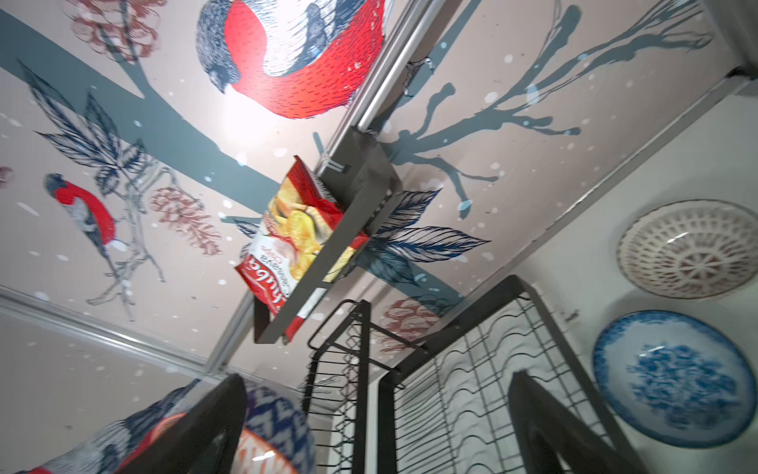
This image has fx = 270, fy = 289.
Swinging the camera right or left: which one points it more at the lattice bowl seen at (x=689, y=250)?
right

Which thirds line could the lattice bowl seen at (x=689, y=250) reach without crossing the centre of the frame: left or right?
right

